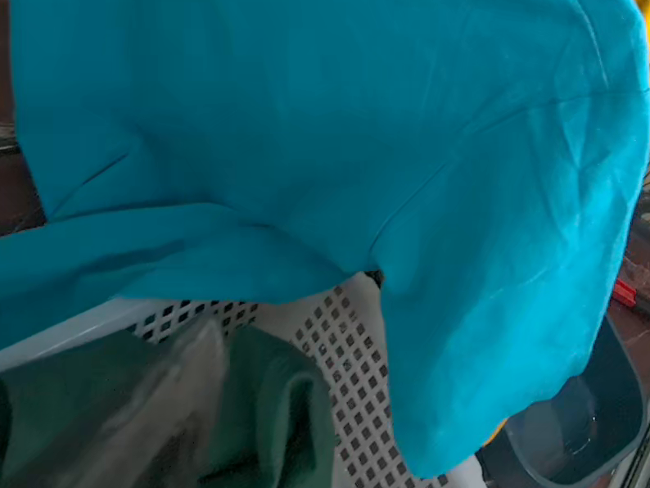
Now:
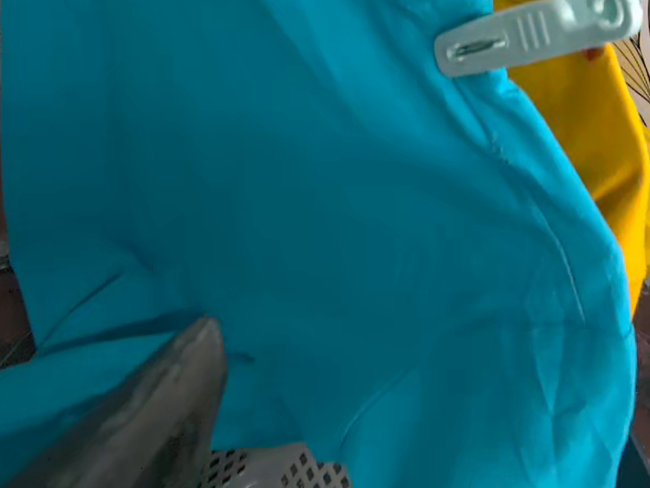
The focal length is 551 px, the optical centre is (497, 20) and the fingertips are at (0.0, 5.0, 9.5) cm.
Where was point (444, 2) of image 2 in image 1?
out of view
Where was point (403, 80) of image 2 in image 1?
out of view
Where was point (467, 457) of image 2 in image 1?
[496, 224]
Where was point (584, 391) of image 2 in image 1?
[607, 143]
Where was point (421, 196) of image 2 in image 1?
[456, 1]
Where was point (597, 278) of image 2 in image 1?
[622, 45]
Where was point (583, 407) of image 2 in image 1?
[606, 156]
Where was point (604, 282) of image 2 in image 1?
[628, 47]
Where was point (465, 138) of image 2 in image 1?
out of view
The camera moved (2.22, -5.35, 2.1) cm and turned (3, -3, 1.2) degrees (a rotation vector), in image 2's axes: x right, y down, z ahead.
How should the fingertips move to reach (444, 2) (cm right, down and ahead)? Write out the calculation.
In image 1: out of view, so can't triangulate
Depth by eye ~ 16.6 cm
Right of the camera = (x - centre x) * depth / focal length = (444 - 497) * 16.6 / 551 = -1.6 cm
Down from the camera = (y - centre y) * depth / focal length = (2 - 20) * 16.6 / 551 = -0.5 cm
Offset = (right, down, depth) - fingertips = (-1.6, -0.5, 16.6) - (0.0, 5.0, 9.5) = (-1.6, -5.5, 7.1) cm
Between the fingers? no
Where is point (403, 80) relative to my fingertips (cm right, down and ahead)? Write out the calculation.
In image 1: out of view, so can't triangulate
Depth by eye ~ 18.3 cm
Right of the camera = (x - centre x) * depth / focal length = (403 - 497) * 18.3 / 551 = -3.1 cm
Down from the camera = (y - centre y) * depth / focal length = (80 - 20) * 18.3 / 551 = 2.0 cm
Offset = (right, down, depth) - fingertips = (-3.1, 2.0, 18.3) - (0.0, 5.0, 9.5) = (-3.1, -3.0, 8.8) cm
Between the fingers? no
